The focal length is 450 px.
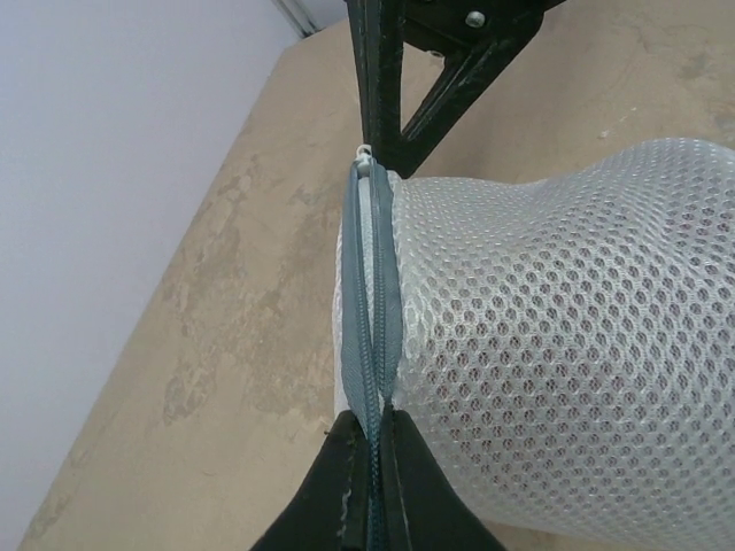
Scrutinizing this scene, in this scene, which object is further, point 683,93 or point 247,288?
point 247,288

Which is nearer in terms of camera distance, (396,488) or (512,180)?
(396,488)

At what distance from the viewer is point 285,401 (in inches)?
14.93

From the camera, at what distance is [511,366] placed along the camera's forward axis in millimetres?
123

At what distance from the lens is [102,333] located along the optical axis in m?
0.577

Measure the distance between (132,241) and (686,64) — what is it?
0.631m

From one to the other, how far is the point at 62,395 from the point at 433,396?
583 millimetres

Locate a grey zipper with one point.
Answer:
[378,323]

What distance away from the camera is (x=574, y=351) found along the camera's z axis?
0.407ft

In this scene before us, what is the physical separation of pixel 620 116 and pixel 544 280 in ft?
0.888

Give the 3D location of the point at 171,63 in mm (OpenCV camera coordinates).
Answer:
(-290, -313, 653)

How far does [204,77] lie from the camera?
696mm

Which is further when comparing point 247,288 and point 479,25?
point 247,288

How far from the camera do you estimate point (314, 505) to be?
58 millimetres

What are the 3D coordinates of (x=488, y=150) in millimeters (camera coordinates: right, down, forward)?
(104, -110, 391)

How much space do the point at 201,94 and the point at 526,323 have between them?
2.327 ft

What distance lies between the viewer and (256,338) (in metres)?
0.445

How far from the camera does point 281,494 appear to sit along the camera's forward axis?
334 mm
